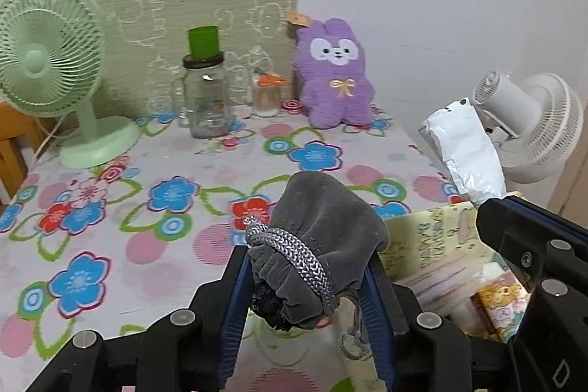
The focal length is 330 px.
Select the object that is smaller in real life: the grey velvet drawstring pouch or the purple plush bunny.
grey velvet drawstring pouch
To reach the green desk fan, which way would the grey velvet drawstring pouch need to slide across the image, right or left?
left
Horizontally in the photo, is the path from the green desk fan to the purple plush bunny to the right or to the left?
right
